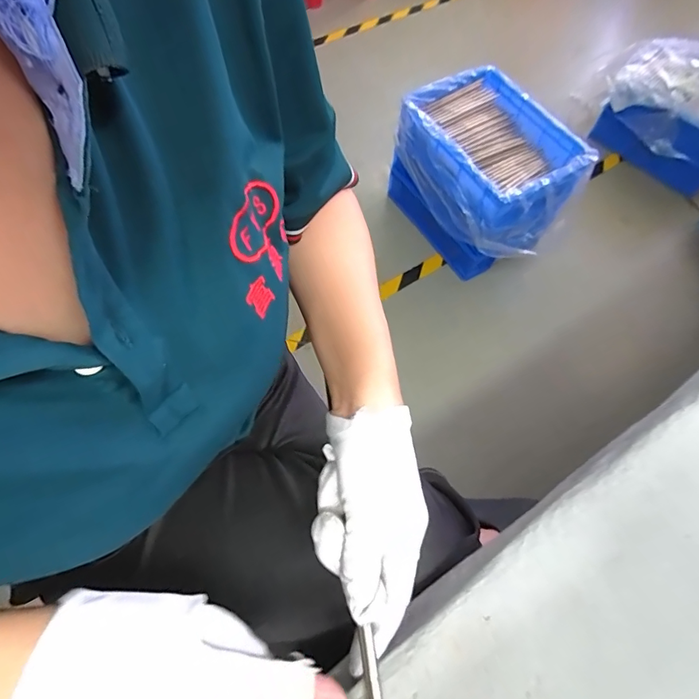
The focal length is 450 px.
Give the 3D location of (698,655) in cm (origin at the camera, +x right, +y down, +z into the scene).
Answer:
(19.3, 17.0, 25.0)

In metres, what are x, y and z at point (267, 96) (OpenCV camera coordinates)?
(-0.041, -0.127, 0.226)

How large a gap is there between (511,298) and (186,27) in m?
1.486

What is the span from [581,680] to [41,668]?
267 millimetres

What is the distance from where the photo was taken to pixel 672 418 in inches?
12.06

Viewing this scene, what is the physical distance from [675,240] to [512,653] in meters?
1.468

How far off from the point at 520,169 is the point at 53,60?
3.653 ft

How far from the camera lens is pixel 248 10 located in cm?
19.9

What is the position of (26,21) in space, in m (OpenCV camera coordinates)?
(-0.094, -0.095, 0.131)

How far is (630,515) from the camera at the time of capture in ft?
0.912

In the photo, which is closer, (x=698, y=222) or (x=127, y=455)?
(x=127, y=455)

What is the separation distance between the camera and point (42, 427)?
184 mm

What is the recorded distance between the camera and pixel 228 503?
1.131 ft

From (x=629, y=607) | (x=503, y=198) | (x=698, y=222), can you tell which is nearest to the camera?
(x=629, y=607)

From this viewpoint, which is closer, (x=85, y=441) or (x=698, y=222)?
(x=85, y=441)

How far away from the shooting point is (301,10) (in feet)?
0.750

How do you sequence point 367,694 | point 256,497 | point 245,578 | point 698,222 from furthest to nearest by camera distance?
point 698,222 > point 256,497 > point 245,578 > point 367,694

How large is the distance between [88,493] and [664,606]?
31.5 centimetres

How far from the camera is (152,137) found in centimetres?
18.3

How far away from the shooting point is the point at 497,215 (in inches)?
40.20

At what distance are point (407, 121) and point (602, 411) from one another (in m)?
0.955

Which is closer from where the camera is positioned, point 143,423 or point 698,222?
point 143,423

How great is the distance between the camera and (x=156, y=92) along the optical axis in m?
0.179
